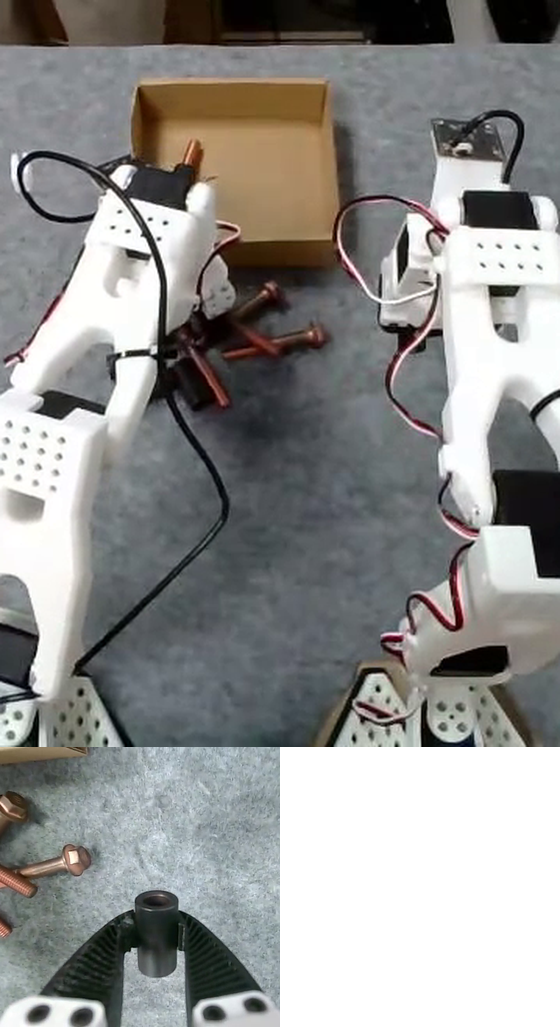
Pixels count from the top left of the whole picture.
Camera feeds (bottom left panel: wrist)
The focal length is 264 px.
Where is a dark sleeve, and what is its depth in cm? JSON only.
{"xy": [157, 913], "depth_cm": 11.5}
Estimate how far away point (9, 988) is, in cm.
21.2
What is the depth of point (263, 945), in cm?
18.9
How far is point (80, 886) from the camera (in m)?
0.18
